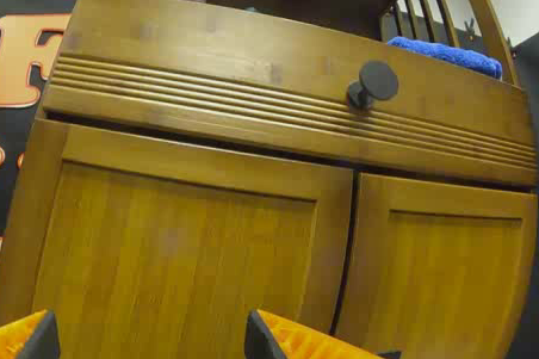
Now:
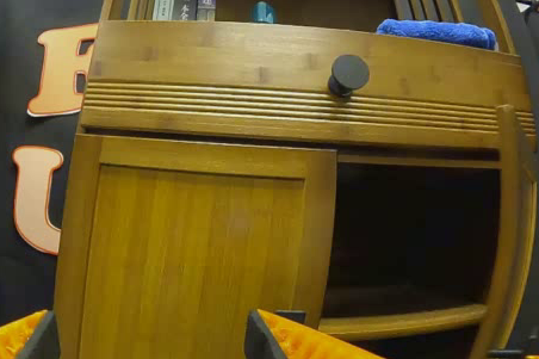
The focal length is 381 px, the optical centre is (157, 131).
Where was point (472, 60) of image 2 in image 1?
[483, 87]
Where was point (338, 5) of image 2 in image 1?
[321, 24]
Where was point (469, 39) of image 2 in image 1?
[479, 67]
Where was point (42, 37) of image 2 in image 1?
[0, 22]
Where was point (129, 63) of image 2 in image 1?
[116, 40]
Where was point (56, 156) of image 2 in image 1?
out of view
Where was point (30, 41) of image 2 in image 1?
out of view
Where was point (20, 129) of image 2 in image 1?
out of view
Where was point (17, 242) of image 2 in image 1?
out of view
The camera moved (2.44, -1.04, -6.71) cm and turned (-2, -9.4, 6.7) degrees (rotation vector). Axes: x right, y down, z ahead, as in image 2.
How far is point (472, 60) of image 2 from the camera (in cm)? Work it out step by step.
In image 1: (483, 87)
Lens distortion: too large to triangulate
Estimated depth ≈ 23.9 cm
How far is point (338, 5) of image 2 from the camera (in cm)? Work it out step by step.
In image 1: (321, 24)
Lens distortion: too large to triangulate
Estimated depth ≈ 61.8 cm
